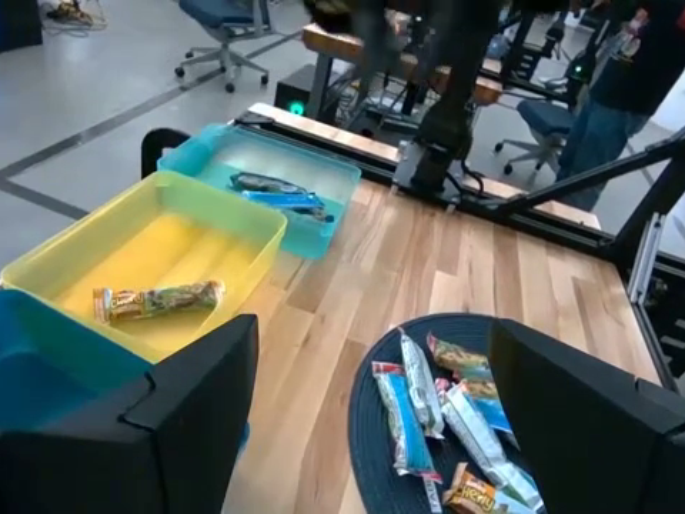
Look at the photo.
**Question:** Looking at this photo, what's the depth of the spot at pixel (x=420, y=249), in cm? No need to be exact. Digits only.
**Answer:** 71

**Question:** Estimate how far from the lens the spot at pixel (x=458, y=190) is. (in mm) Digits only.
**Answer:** 830

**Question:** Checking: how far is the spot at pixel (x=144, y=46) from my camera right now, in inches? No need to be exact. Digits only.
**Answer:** 142

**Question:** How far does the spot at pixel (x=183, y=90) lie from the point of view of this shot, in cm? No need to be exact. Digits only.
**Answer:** 314

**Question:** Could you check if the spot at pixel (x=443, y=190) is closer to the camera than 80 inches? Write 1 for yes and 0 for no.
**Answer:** 1

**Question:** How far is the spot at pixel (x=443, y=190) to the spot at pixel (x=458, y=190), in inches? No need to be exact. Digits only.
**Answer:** 1

